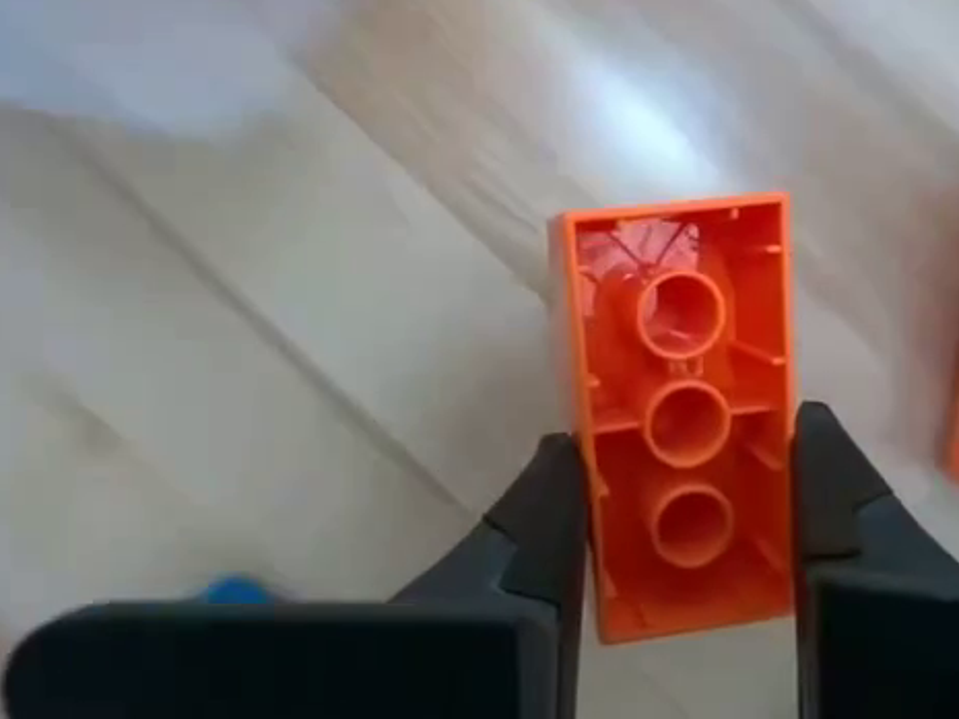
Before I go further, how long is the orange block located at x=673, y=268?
It's about 0.060 meters long.
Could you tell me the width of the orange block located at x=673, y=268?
0.030 meters or so.
